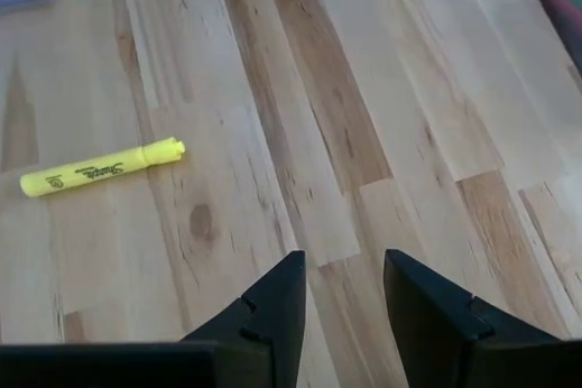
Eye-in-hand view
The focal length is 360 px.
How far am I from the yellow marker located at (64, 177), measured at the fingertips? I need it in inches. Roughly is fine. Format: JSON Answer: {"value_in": 10}
